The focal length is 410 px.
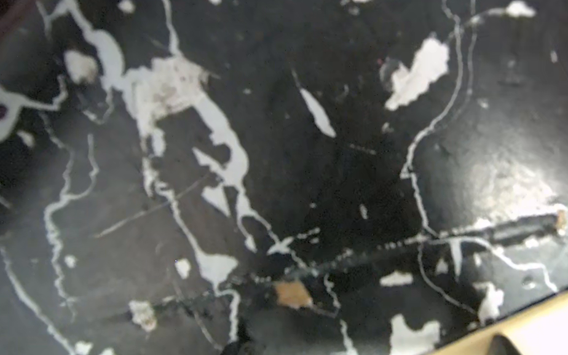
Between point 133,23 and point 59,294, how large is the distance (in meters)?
0.06

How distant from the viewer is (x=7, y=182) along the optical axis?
0.313 feet

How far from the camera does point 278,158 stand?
0.08m

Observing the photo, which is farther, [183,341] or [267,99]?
[183,341]

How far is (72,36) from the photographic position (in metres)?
0.08

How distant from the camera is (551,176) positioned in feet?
0.25

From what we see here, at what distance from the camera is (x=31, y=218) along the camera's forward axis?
0.321ft

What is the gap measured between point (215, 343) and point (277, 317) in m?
0.01

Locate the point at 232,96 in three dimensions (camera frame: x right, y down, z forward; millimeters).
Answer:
(-9, -15, 81)

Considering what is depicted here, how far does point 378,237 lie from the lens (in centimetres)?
8.6

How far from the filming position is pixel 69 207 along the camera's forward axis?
0.313 ft

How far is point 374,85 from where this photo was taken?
7.5 centimetres

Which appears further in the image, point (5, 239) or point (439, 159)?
point (5, 239)

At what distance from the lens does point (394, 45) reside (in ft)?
0.24

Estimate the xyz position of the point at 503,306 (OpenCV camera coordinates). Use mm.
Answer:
(49, 27, 87)

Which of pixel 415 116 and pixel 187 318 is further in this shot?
pixel 187 318

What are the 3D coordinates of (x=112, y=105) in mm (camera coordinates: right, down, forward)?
(-31, -13, 86)

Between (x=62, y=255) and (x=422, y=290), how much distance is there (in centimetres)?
7.6

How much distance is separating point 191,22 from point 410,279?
0.07 m
